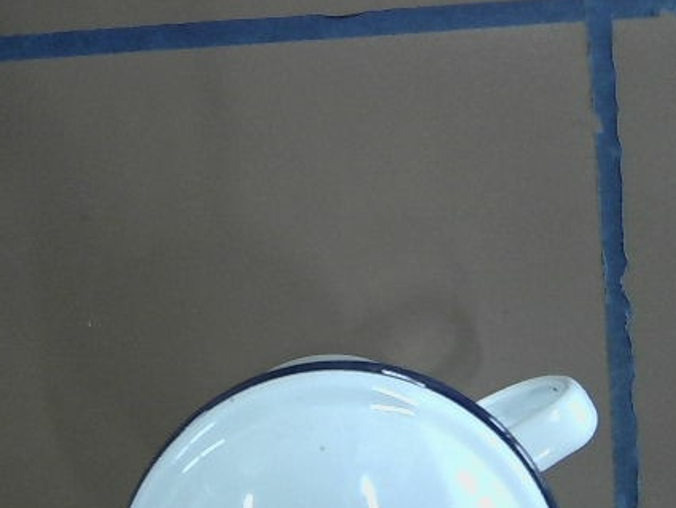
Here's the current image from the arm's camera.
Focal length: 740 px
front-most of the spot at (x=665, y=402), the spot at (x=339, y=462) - The spot at (x=339, y=462).
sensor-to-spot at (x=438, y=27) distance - 28.6 centimeters.
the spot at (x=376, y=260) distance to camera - 28.3 centimeters.
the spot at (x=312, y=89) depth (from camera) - 28.4 centimeters.
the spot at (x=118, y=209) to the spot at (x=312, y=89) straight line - 8.8 centimeters.
